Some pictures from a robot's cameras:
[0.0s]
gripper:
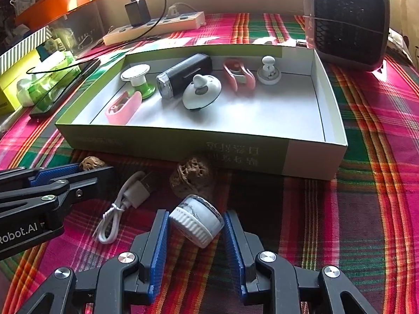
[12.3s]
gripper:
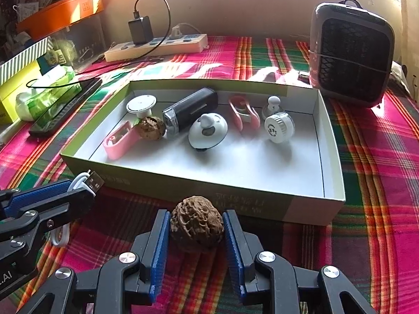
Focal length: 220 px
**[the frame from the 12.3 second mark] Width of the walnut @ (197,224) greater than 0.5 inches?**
Yep

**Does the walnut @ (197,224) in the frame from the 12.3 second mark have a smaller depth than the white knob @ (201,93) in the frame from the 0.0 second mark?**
Yep

